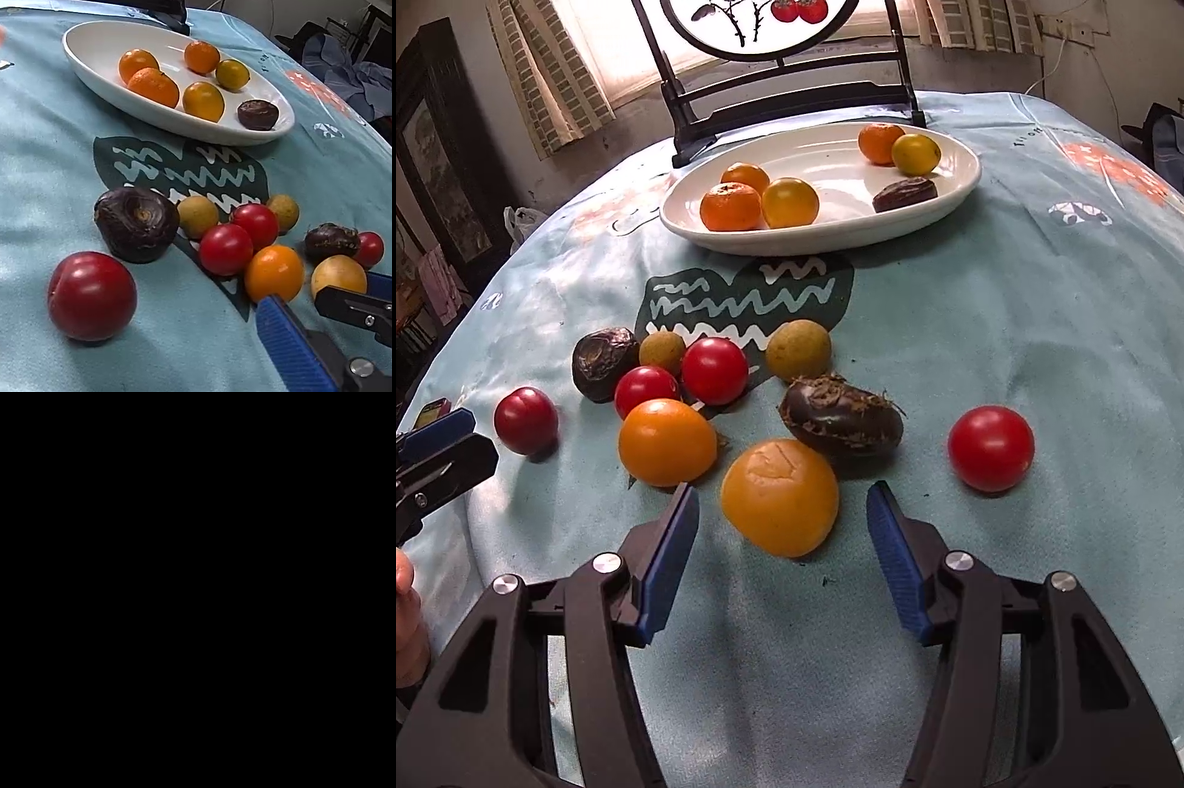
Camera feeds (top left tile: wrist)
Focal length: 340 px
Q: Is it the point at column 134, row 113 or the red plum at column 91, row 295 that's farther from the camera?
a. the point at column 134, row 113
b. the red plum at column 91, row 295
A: a.
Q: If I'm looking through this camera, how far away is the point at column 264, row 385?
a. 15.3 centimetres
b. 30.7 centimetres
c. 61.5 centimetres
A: a.
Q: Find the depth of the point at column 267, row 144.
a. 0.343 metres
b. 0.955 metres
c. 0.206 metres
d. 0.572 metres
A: a.
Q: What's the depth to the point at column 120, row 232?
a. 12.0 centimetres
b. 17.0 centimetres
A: b.
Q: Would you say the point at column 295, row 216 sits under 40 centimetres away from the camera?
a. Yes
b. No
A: a.
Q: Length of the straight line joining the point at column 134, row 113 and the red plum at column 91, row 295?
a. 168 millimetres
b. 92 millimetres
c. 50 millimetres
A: a.
